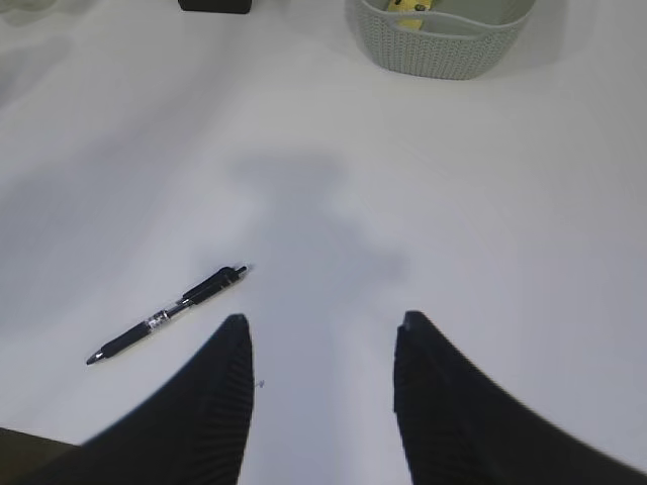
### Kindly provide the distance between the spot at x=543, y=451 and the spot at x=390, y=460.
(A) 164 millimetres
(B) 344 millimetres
B

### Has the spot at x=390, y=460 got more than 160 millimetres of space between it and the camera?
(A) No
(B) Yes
B

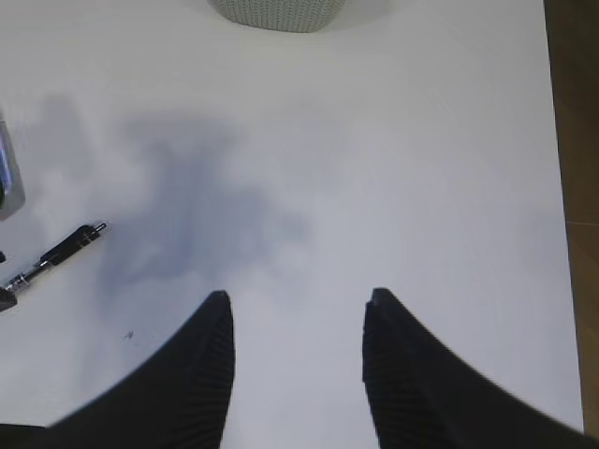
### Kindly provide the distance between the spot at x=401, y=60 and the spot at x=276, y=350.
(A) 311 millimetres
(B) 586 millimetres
A

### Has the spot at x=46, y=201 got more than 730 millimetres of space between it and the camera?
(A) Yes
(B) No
B

